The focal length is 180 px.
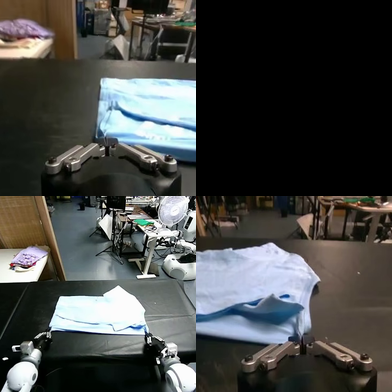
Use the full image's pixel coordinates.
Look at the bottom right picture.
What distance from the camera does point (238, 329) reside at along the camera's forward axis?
0.251 meters

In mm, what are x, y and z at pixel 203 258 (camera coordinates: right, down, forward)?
(-229, -88, 438)

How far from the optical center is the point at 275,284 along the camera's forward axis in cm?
32.8

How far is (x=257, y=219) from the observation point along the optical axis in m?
5.103

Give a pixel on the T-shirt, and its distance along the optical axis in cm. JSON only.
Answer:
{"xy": [228, 281], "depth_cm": 34.5}

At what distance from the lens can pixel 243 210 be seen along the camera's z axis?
5.482m

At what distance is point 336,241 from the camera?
1.943ft

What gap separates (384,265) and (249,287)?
1.092ft

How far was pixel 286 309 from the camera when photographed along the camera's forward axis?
0.820ft

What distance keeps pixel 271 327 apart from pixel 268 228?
4379mm

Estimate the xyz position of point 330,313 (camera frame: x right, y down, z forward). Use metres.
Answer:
(0.058, 0.032, 0.279)

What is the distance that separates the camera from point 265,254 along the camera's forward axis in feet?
1.571

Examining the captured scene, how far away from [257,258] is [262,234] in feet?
11.876

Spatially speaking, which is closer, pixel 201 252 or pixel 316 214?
pixel 201 252

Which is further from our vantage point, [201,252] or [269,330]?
[201,252]

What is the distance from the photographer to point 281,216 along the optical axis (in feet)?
18.162

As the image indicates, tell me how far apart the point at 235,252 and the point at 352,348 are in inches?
14.68

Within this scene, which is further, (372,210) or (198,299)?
(372,210)
